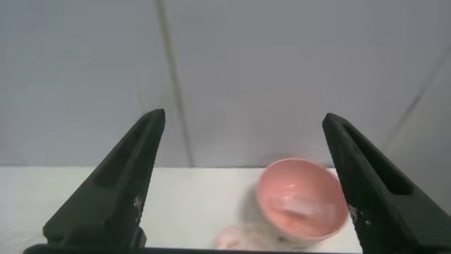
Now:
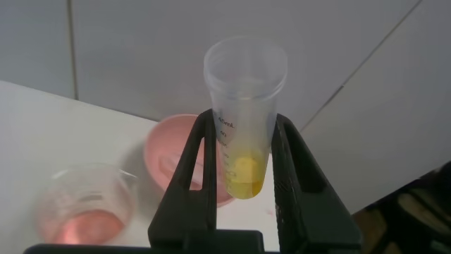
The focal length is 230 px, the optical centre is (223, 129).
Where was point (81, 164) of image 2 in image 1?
[214, 217]
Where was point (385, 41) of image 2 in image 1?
out of view
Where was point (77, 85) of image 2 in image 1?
[191, 158]
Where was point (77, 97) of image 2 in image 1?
[192, 164]
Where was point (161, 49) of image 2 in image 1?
[246, 117]
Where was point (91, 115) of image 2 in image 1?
[206, 176]
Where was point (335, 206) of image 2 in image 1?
on the gripper
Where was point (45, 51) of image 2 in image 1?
[169, 143]
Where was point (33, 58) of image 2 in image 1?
[163, 150]
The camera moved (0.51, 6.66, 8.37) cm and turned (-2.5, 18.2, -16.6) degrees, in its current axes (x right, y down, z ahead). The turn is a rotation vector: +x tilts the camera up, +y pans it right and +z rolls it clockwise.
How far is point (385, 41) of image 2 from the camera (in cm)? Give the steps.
Same point in image 1: out of view, so can't triangulate
Depth by eye ≈ 31.8 cm
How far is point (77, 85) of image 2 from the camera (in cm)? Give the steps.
Same point in image 1: (191, 158)
Lens distortion: small
Without the rotation = (191, 158) rotated by (2.5, -18.2, 16.6) degrees = (105, 128)
Parallax in y = 128 - 85 = 43 px
Pixels from centre = 128 - 129 = -1 px
Depth = (focal length * move down - pixels from centre * move ahead) / parallax = (230 * 6.66 - (-1) * 8.37) / 43 = (1531.8 - (-8.37)) / 43 = 1540.17 / 43 = 35.8 cm
